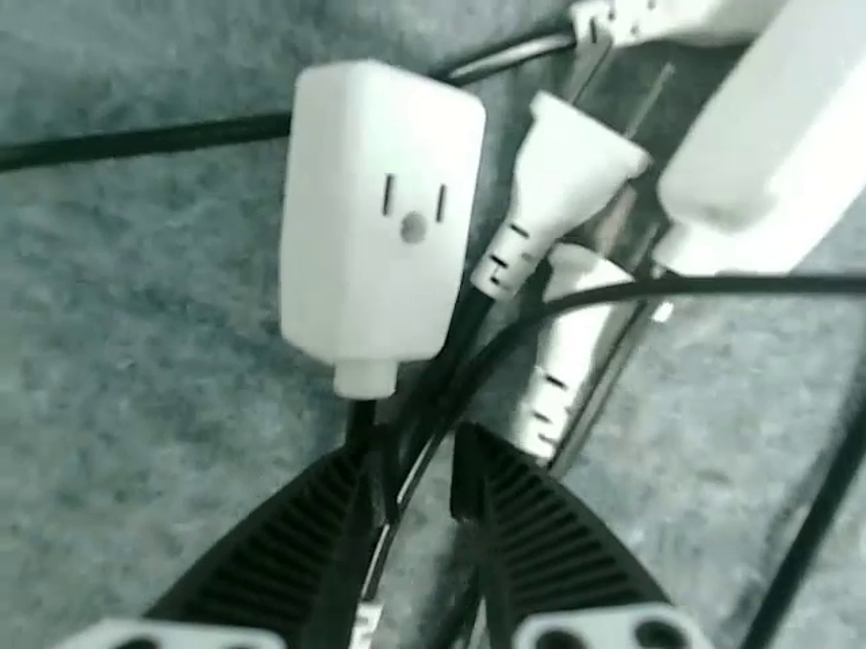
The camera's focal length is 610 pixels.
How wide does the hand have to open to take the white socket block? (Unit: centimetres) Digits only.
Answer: 3.3
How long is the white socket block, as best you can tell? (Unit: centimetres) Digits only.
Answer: 5.8
